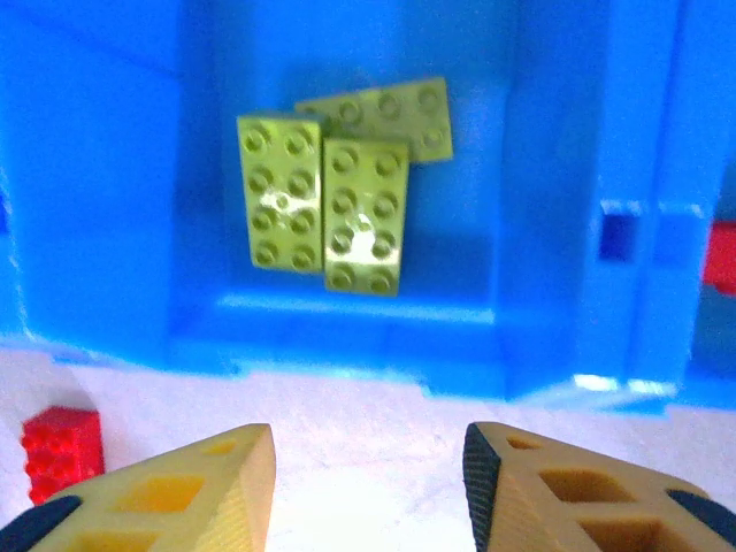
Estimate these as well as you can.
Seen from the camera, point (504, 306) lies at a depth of 18.1 cm.
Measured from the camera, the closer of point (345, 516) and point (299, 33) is point (299, 33).
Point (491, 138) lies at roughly 18.9 cm from the camera.
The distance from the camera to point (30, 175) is 11.2 cm.
